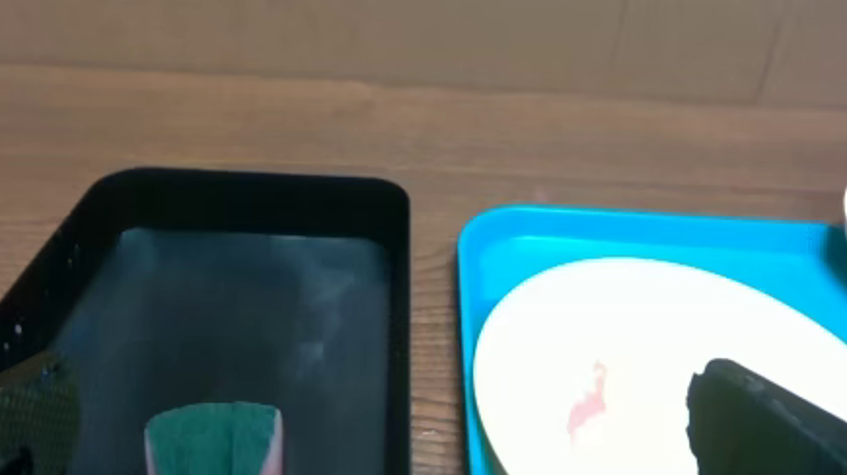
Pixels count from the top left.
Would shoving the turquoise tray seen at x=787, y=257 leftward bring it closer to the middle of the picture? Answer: yes
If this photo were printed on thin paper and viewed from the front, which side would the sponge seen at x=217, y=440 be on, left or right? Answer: left
